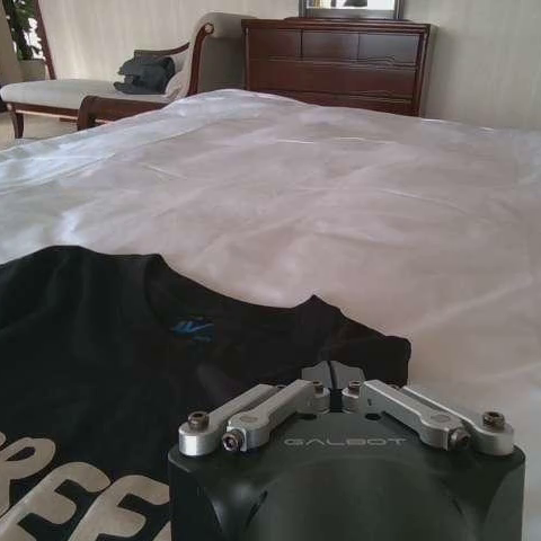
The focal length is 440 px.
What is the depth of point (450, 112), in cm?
303.7
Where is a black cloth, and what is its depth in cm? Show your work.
Pixel: (147, 73)
Endpoints: (122, 75), (173, 75)
Size in the image = 173 - 122 = 51 px
Actual size ≈ 36.0 cm
Depth = focal length · actual size / size in the image = 440 · 36.0 / 51 = 310.6 cm
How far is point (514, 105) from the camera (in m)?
2.894
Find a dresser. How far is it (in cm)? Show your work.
Pixel: (364, 64)
Endpoints: (246, 49), (426, 70)
Size in the image = √((426 - 246)² + (70 - 49)²) = 181 px
Actual size ≈ 114.3 cm
Depth = focal length · actual size / size in the image = 440 · 114.3 / 181 = 277.9 cm
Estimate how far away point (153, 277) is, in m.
0.410
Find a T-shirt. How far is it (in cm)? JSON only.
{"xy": [89, 352], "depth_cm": 33.1}
